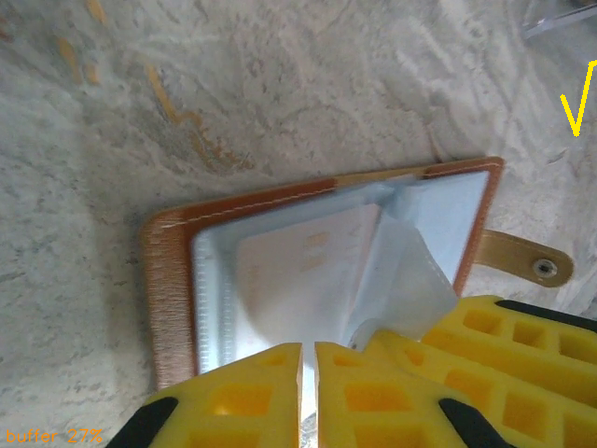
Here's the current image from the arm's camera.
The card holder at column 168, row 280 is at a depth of 9 centimeters.
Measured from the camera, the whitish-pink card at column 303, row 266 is 12 centimeters away.
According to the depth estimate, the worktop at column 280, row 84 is 9 centimeters from the camera.
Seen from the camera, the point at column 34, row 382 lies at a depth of 8 centimeters.
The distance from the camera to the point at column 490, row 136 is 17 centimeters.
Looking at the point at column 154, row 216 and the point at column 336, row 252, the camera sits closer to the point at column 154, row 216.
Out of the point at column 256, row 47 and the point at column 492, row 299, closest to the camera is the point at column 256, row 47.
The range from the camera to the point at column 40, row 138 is 6 centimeters.
